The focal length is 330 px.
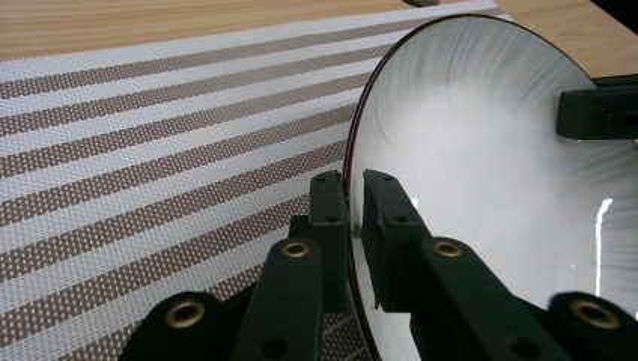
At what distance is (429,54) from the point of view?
0.122 m

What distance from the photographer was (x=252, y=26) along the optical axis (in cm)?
22.3

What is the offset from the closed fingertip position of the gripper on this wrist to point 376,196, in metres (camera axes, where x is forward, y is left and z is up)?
(-0.026, -0.006, 0.003)

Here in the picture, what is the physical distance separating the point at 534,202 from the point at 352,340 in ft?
0.380

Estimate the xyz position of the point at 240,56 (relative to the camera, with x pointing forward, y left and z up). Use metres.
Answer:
(0.205, 0.050, 0.079)

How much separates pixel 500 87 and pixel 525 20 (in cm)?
23.8

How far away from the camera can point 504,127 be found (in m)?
0.165

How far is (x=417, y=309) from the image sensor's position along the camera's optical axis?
2.83 inches

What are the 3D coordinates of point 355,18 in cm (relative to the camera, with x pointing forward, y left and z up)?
(25.6, -2.8, 12.8)

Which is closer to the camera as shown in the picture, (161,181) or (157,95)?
(161,181)

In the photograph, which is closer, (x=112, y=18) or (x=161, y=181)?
(x=161, y=181)

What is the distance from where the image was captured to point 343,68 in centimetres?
22.1

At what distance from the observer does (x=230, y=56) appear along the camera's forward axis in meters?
0.203

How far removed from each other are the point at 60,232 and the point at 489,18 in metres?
0.190

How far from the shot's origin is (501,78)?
0.503 feet

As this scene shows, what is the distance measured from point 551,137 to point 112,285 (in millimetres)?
218

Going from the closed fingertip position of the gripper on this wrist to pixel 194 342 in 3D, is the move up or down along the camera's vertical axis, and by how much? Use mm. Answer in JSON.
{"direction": "down", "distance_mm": 18}

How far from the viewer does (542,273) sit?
0.491ft

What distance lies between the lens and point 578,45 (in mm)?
321

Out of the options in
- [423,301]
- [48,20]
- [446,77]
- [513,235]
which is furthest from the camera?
[48,20]

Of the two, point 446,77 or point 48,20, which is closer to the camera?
point 446,77

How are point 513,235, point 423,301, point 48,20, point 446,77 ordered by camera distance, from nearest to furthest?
point 423,301
point 446,77
point 513,235
point 48,20

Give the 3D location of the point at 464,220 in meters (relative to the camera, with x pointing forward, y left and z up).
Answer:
(0.153, -0.068, -0.018)

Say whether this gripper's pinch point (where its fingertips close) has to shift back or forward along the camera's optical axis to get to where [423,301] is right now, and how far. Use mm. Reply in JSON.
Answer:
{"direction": "back", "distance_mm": 45}

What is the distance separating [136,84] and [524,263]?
21.6 cm

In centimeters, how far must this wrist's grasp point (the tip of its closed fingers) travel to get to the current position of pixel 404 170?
3.4
